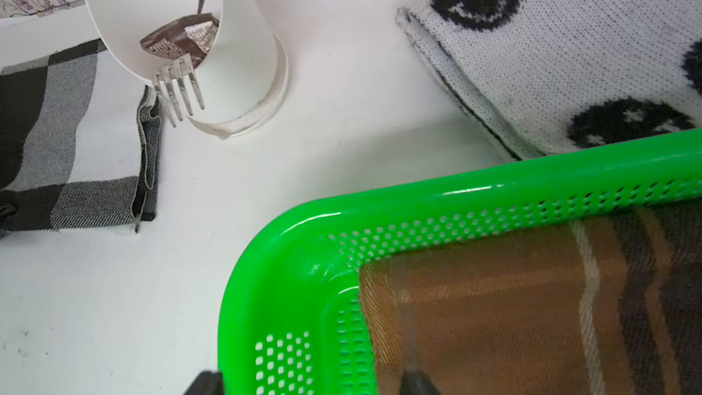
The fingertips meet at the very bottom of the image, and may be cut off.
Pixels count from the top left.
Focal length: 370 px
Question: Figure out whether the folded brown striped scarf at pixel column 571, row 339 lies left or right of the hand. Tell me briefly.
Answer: From what I can see, right.

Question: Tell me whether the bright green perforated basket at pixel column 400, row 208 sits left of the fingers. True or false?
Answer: false

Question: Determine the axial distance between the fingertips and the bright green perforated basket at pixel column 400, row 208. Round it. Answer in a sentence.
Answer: I'd say 12 cm.

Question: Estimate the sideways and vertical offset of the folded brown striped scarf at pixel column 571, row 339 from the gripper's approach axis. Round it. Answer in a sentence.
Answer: Move 15 cm to the right and 8 cm down.

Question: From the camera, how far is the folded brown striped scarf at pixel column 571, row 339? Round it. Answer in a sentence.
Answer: Its depth is about 21 cm.

